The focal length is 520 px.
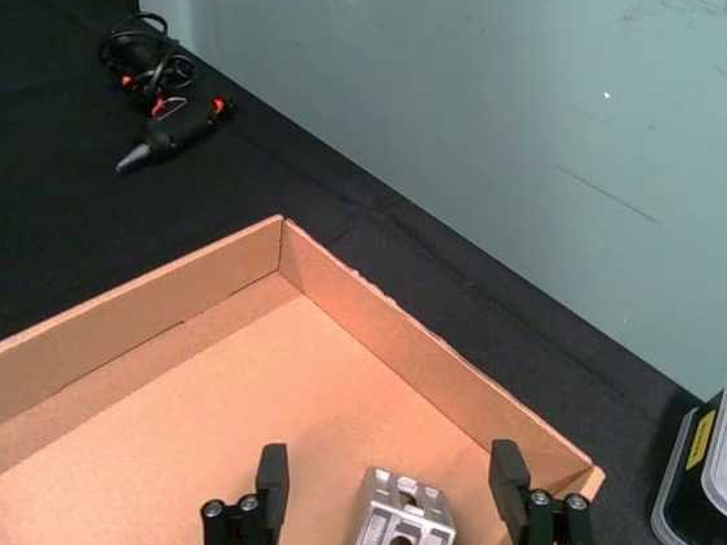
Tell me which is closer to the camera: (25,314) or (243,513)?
(243,513)

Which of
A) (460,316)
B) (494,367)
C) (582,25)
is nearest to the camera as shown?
(494,367)

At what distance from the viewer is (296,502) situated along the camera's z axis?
213 millimetres

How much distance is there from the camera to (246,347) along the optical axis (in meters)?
0.26

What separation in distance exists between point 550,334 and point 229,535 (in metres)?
0.24

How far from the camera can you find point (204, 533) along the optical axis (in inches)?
4.91

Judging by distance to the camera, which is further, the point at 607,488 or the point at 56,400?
the point at 607,488

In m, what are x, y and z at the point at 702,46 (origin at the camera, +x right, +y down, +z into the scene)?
(0.296, -0.198, 0.454)

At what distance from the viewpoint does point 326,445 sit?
0.769ft

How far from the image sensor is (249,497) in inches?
5.34

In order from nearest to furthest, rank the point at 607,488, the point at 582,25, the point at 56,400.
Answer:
the point at 56,400, the point at 607,488, the point at 582,25

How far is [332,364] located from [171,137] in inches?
8.24

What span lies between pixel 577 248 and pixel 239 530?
57.4 cm

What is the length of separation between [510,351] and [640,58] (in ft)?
1.17

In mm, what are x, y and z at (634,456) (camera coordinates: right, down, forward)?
(141, 96, 267)

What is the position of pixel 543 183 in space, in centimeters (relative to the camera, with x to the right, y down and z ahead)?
(21.2, -10.5, 61.0)

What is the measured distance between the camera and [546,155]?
23.36 inches

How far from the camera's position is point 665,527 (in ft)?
0.76

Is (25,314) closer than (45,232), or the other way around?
(25,314)

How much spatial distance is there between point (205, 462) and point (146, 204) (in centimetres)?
18.3

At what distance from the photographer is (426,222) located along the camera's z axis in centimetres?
37.2

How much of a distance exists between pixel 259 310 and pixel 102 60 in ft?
0.87

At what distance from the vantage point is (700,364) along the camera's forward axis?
22.72 inches
